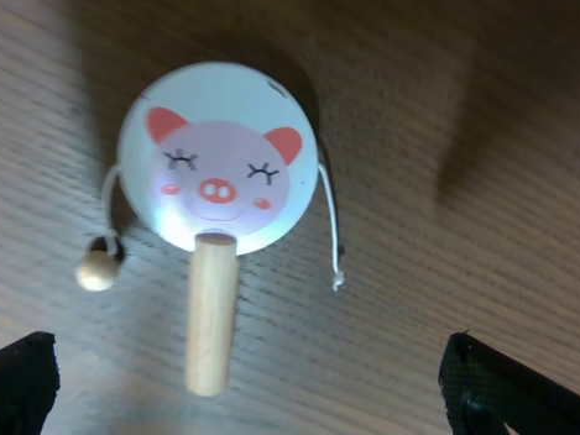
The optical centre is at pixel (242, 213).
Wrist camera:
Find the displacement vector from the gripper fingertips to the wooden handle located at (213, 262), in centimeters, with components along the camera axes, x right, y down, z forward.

(-0.7, -2.0, 1.4)

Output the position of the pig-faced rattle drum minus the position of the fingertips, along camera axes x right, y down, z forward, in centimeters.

(-0.5, -4.5, 0.5)

